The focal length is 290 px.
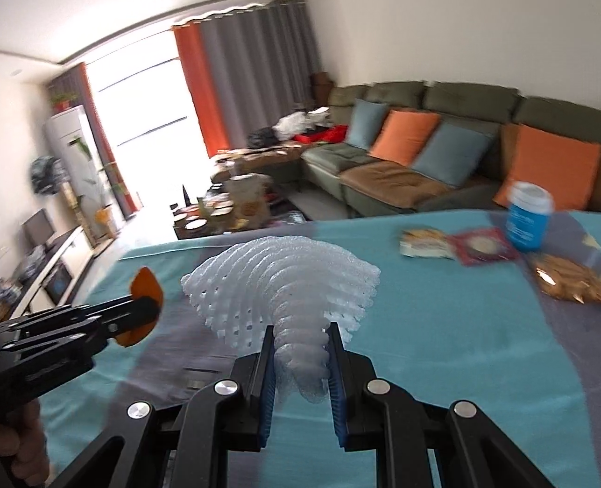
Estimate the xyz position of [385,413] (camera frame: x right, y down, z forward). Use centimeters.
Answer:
(2.2, 4.3, 6.2)

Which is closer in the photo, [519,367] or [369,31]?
[519,367]

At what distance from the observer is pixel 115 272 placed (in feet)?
1.418

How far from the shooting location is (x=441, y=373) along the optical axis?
182 mm

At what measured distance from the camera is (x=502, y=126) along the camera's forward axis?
1.293m

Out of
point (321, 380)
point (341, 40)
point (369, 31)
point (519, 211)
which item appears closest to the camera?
point (321, 380)

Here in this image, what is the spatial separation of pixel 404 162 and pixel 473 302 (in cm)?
184.8

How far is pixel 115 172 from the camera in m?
3.733

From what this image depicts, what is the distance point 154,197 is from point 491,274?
4.983 metres

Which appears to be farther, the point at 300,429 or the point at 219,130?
the point at 219,130

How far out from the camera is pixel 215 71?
3804 millimetres

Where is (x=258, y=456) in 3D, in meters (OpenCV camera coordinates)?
(-0.029, 0.144, 0.155)

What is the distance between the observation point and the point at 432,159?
63.69 inches

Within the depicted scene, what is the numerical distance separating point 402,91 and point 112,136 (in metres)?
4.225

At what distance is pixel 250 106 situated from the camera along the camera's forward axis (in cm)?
422.3

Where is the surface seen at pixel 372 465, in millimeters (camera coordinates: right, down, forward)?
(46, 137, 136)

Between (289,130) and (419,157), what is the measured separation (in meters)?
2.053

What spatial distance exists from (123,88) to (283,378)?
5.094 m

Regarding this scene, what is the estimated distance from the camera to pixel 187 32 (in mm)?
3341

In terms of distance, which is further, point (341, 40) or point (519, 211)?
point (341, 40)

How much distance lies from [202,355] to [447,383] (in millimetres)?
215

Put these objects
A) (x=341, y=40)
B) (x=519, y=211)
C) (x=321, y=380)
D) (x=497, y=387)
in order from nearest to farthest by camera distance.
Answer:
(x=321, y=380) < (x=497, y=387) < (x=519, y=211) < (x=341, y=40)

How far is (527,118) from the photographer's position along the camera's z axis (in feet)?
3.877
